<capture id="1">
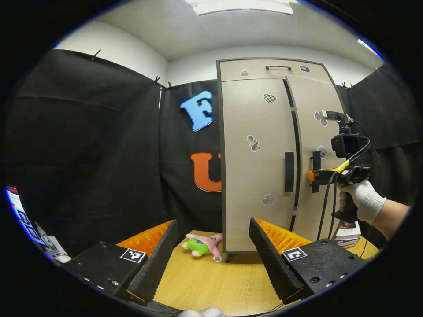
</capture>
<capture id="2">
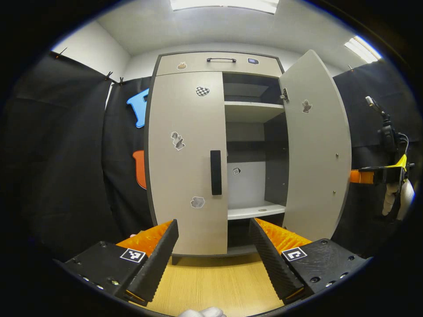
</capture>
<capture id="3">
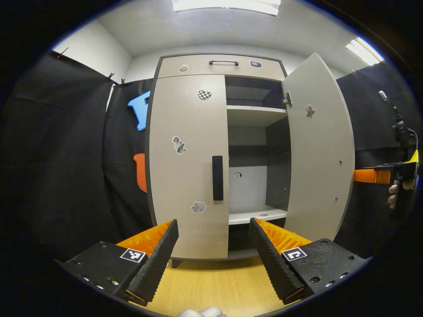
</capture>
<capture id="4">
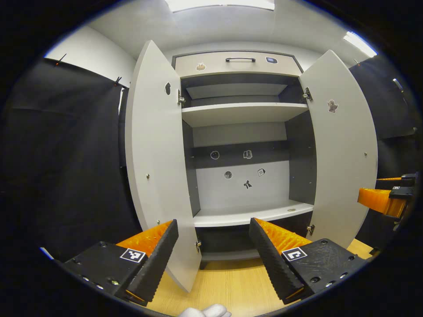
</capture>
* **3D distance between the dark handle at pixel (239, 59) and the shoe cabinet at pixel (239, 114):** 25 centimeters
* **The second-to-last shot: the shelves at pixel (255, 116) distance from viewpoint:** 50 centimeters
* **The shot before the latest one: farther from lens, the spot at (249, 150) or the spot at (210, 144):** the spot at (249, 150)
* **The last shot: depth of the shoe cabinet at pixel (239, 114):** 49 centimeters
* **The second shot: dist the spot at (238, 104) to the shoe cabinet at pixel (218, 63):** 21 centimeters
